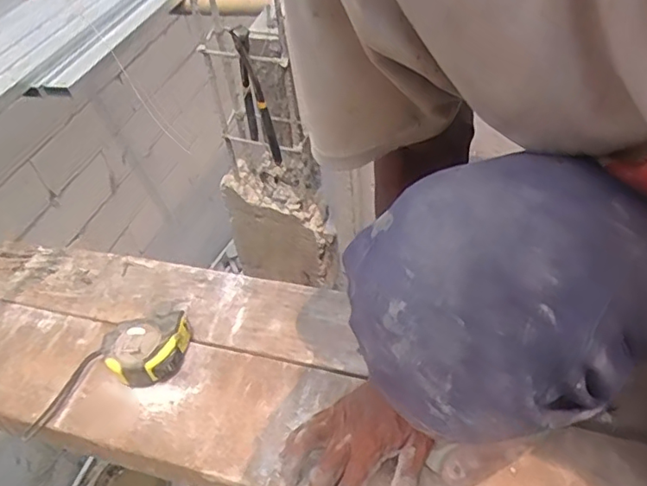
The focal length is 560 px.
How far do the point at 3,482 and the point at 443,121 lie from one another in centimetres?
230.8

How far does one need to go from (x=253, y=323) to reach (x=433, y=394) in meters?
0.49

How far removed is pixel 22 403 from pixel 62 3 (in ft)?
4.02

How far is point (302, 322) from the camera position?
0.70m

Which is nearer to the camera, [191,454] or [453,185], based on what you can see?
[453,185]

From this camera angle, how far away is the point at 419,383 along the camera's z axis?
23.2 cm

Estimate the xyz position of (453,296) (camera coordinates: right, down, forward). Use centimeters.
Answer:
(5.0, 2.0, 21.4)

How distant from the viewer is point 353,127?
0.37 metres

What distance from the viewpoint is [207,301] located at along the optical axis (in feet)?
2.43

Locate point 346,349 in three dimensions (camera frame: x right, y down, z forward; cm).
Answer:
(2.8, 12.8, 66.8)

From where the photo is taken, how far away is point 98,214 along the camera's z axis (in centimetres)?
238.6

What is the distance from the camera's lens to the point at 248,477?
57.2 centimetres

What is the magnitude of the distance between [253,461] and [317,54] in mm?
428

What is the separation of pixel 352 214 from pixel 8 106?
3.248ft

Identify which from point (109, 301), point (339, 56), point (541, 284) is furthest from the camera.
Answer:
point (109, 301)

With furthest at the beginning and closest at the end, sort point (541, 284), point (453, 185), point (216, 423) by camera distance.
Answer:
point (216, 423) → point (453, 185) → point (541, 284)

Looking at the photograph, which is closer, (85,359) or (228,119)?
(85,359)

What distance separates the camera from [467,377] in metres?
0.22

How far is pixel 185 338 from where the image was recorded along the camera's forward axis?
66.9 centimetres

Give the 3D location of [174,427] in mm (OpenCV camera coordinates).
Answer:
(-164, 203, 617)

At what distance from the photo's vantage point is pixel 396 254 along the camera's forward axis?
0.774 ft

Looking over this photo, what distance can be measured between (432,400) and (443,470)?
348mm

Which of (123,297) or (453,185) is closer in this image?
(453,185)
